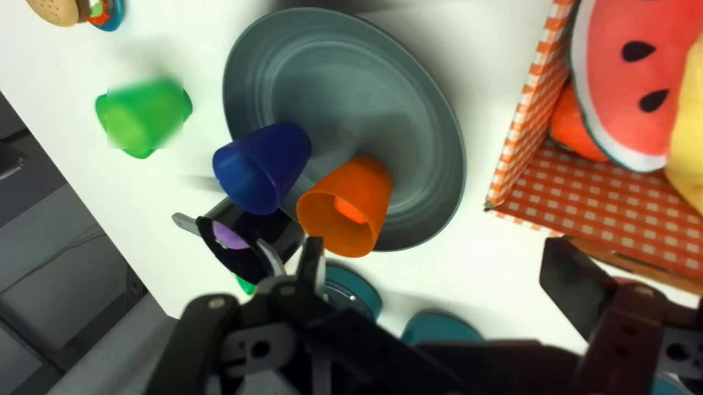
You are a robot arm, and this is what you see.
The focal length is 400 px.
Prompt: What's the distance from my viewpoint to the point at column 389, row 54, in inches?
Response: 12.6in

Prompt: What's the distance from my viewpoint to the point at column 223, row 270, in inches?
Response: 29.4in

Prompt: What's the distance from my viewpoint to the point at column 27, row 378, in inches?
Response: 103.5in

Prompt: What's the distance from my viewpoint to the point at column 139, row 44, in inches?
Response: 18.6in

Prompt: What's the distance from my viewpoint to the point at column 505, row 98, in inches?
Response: 12.3in

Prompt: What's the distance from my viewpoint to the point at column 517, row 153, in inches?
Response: 9.1in

